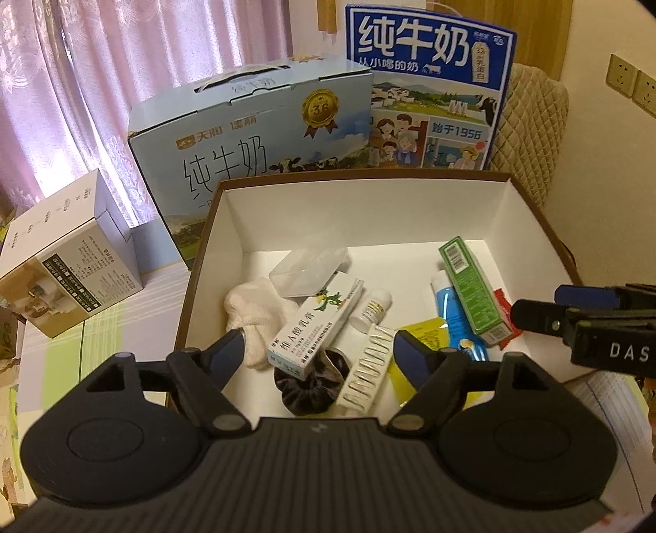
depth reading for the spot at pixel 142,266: 395 mm
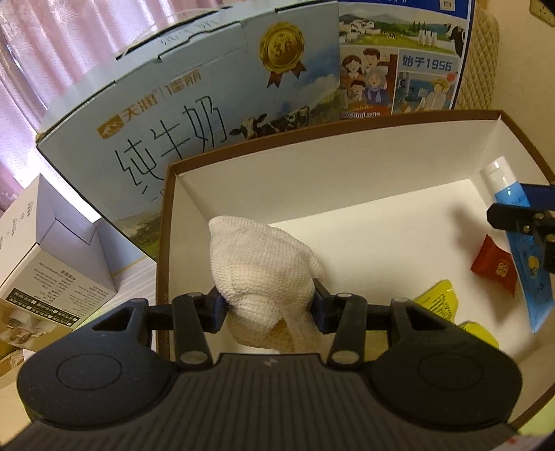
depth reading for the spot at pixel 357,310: 91 mm
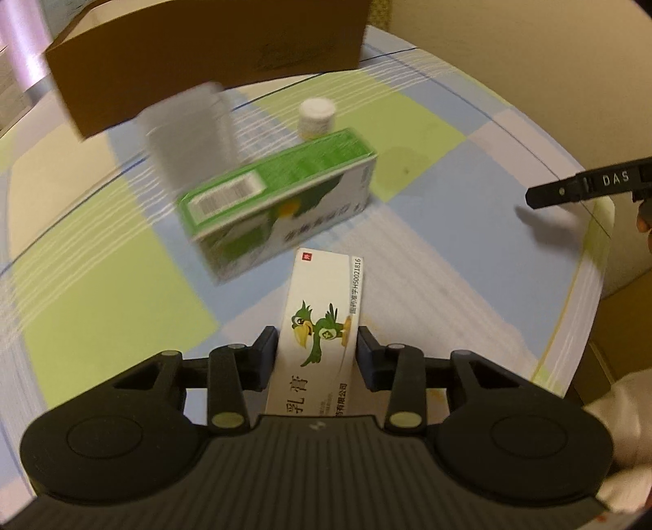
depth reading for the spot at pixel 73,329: 164 mm
